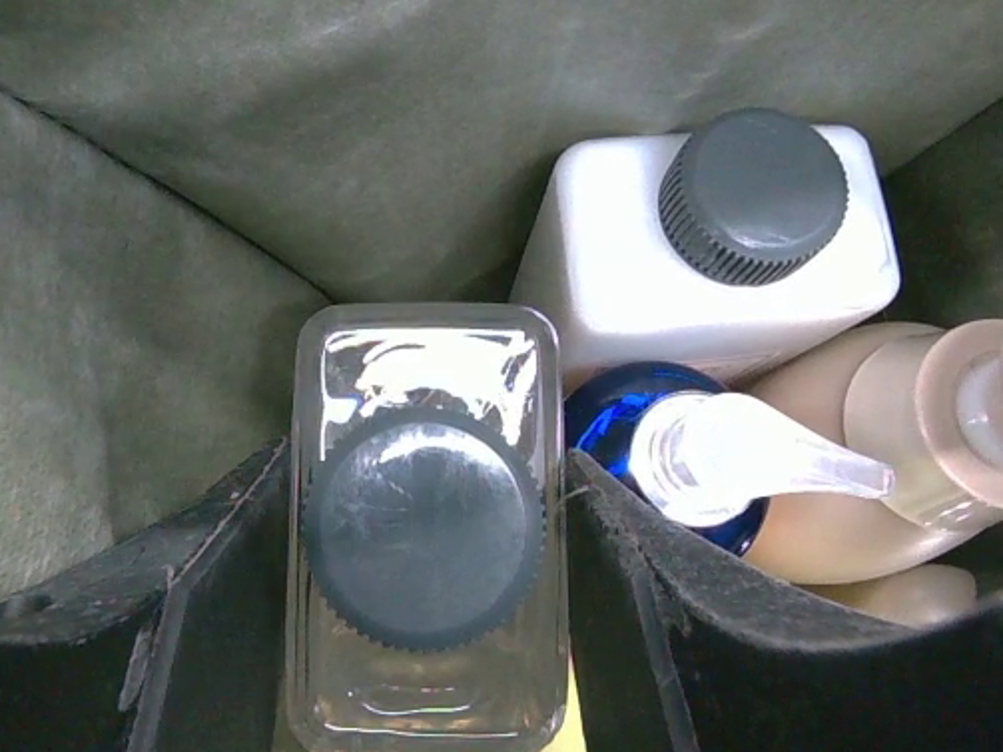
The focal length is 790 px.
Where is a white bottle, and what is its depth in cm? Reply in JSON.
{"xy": [720, 250], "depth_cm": 15.6}
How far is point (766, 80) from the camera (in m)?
0.156
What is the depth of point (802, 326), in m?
0.175
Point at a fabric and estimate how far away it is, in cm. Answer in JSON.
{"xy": [357, 70], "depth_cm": 12.8}
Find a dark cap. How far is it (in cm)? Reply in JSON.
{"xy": [752, 202], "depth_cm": 15.5}
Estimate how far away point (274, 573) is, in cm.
12.6
